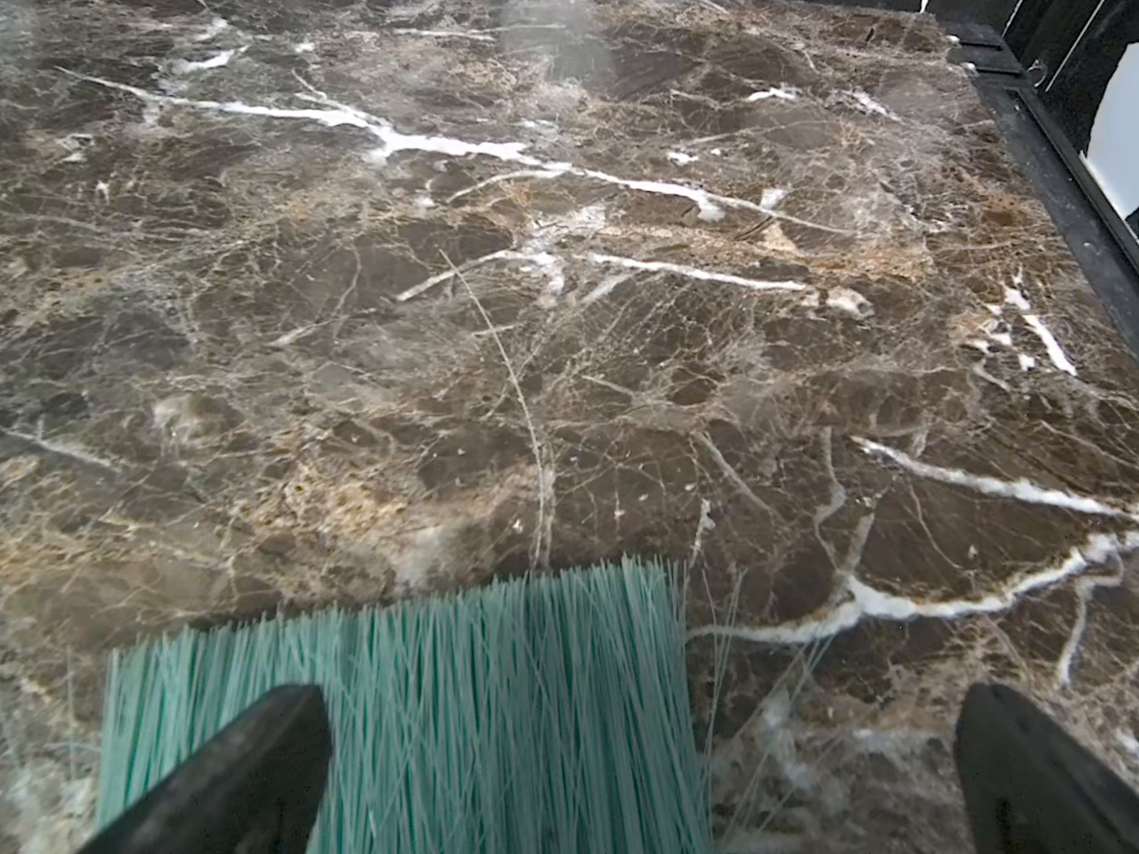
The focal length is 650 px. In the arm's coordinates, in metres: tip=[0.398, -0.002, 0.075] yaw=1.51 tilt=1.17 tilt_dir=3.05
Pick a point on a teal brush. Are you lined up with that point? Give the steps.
Teal brush: at (419, 707)
Where the gripper would land, going straight down: (614, 785)
Offset right in the picture ~ -0.046 m
Offset up in the picture ~ 0.013 m
Picture right, in the arm's axes = (cos(yaw), sin(yaw)) = (cos(1.51), sin(1.51)) = (0.061, 0.998)
Picture up, in the arm's axes = (-sin(yaw), cos(yaw)) = (-0.998, 0.061)
Move = offset right * picture right + offset up * picture up = -0.046 * (0.061, 0.998) + 0.013 * (-0.998, 0.061) = (-0.016, -0.045) m
New position = tip + move = (0.398, -0.002) + (-0.016, -0.045) = (0.382, -0.047) m
Length of the move = sqrt((-0.016)**2 + (-0.045)**2) = 0.048 m
Lined up (within 0.02 m)? 0.048 >= 0.02, so no
